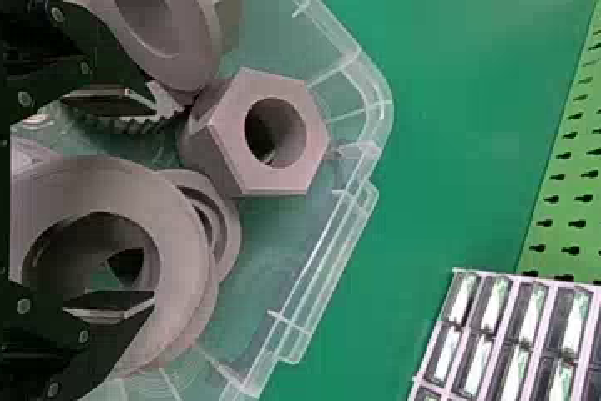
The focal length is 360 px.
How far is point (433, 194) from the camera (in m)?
0.51
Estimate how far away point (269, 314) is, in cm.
22.4
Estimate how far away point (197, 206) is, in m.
0.28
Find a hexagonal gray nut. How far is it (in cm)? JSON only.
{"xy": [274, 129], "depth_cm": 30.5}
